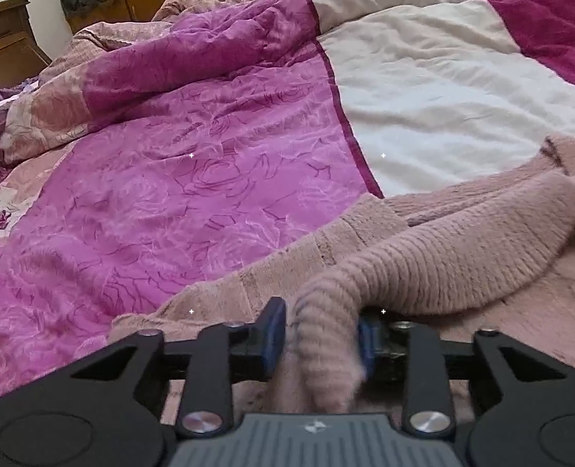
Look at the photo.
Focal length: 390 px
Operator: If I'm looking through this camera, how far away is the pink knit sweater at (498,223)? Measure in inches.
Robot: Roughly 5.7 inches
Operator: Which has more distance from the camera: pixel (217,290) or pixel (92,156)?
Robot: Pixel (92,156)
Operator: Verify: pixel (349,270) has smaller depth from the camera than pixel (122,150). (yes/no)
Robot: Yes
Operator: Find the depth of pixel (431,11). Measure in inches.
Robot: Roughly 18.8 inches
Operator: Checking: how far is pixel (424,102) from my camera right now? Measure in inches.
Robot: Roughly 13.9 inches
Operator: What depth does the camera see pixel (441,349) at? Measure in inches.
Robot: Roughly 3.7 inches
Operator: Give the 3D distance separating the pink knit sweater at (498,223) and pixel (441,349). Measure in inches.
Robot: Roughly 3.1 inches
